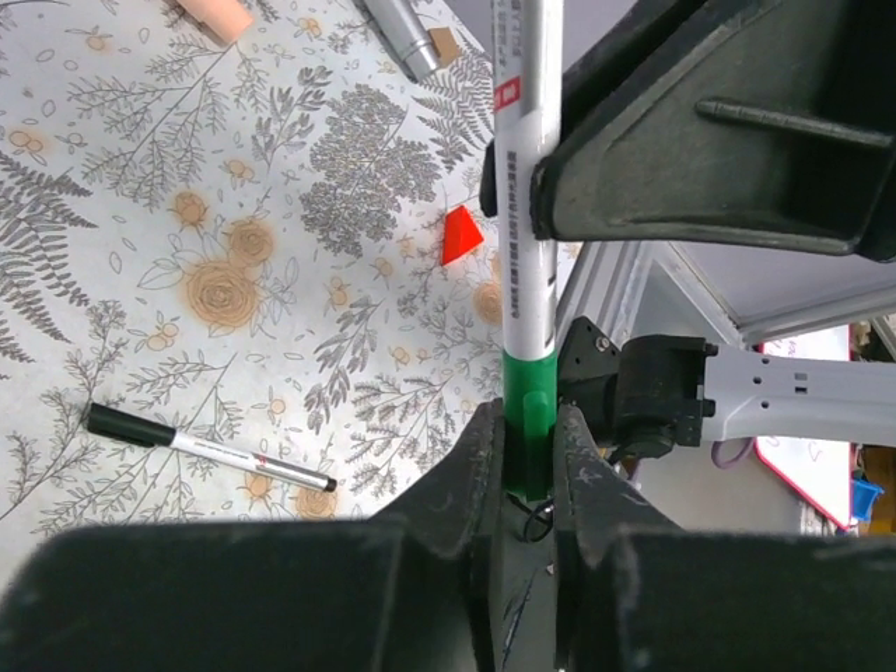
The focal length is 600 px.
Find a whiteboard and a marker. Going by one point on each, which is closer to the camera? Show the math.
Whiteboard: pixel (808, 462), depth ≈ 86.3 cm
Marker: pixel (112, 423), depth ≈ 31.0 cm
Depths: 31.0 < 86.3
Closer to the camera: marker
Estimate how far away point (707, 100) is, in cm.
10.6
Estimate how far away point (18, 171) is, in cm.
31.4
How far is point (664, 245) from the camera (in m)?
0.74
